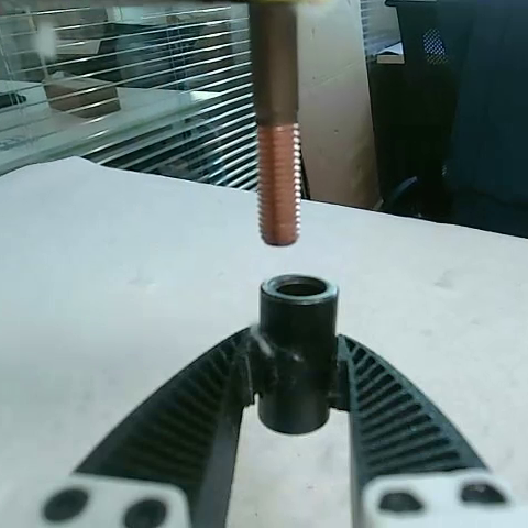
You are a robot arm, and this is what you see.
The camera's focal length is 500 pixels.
(1) Does a 1.7 inches opening suffice to grasp the black sleeve at [298, 350] across its width?
Solution: yes
(2) What's the distance to the black sleeve at [298, 350] from the camera position? Roughly is fine. Say it as you would aloud.
Solution: five inches
